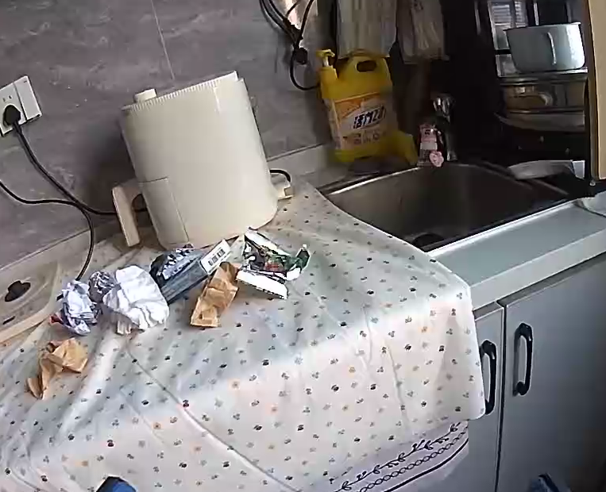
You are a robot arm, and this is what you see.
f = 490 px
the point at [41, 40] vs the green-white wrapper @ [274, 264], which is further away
the point at [41, 40]

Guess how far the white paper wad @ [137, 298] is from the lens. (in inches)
roughly 23.6 inches

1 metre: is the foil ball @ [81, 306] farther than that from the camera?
no

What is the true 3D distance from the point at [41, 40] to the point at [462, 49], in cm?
roughly 82.0 centimetres

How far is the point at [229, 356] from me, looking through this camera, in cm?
roughly 49.6 centimetres

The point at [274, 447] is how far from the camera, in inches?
roughly 19.1 inches

